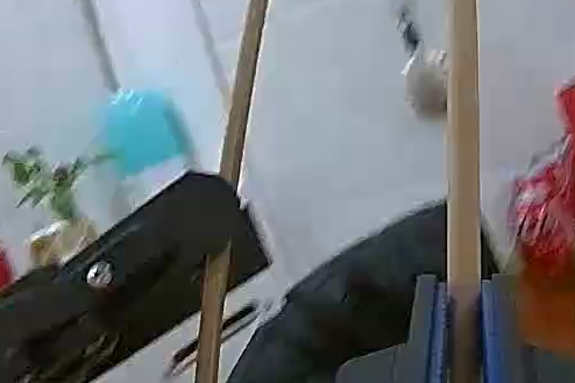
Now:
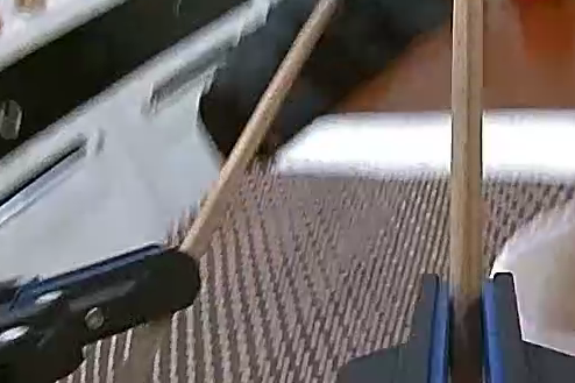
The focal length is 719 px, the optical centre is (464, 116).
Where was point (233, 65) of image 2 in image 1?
[251, 363]
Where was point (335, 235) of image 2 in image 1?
out of view
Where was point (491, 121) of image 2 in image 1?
out of view
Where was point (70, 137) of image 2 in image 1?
out of view
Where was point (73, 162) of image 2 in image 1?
out of view
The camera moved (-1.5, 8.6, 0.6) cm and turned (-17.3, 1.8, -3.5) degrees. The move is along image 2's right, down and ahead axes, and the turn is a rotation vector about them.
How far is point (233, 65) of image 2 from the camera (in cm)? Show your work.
Match in image 1: (251, 363)
Lens distortion: too large to triangulate
Depth by eye ≈ 75.6 cm
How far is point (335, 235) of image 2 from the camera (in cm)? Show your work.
Match in image 1: out of view, so can't triangulate
Depth by eye ≈ 49.6 cm
